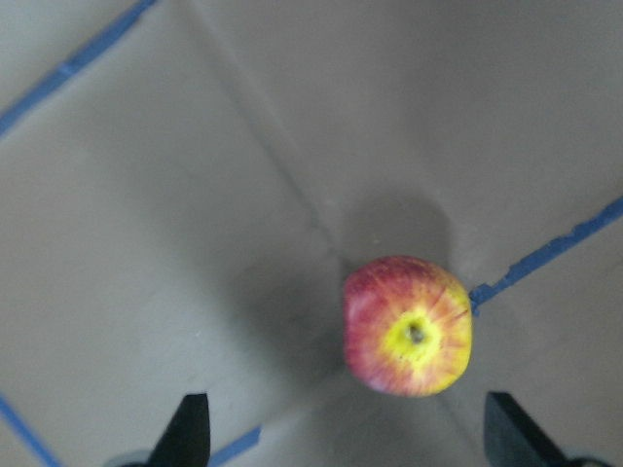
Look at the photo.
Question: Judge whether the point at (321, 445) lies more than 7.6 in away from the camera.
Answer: yes

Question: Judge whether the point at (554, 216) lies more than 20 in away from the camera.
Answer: no

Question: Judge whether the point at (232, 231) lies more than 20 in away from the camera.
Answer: no

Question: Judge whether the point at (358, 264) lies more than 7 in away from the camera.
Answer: yes

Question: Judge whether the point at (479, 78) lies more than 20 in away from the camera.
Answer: no

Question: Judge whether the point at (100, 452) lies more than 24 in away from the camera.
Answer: no

